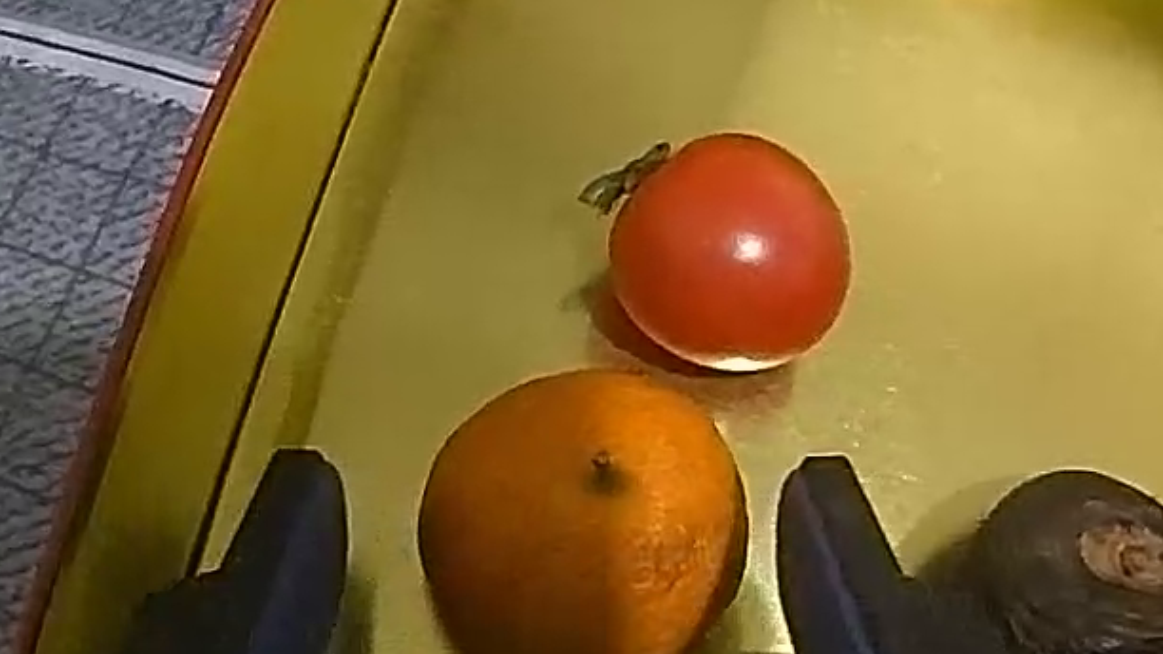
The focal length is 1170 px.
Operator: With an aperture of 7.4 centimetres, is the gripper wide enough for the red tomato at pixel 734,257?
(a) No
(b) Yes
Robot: b
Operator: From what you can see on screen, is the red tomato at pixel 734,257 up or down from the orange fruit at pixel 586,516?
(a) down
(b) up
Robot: b
